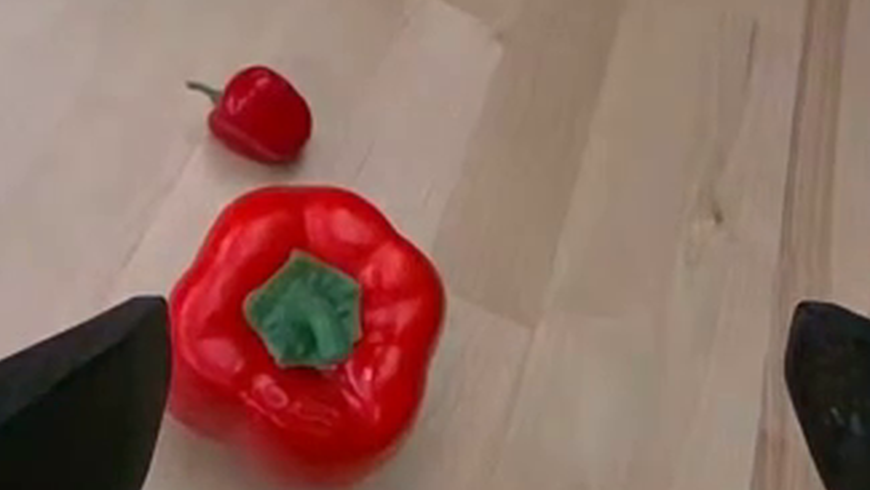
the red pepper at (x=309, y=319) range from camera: 8.4 inches.
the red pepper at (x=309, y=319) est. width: 2.6 inches.
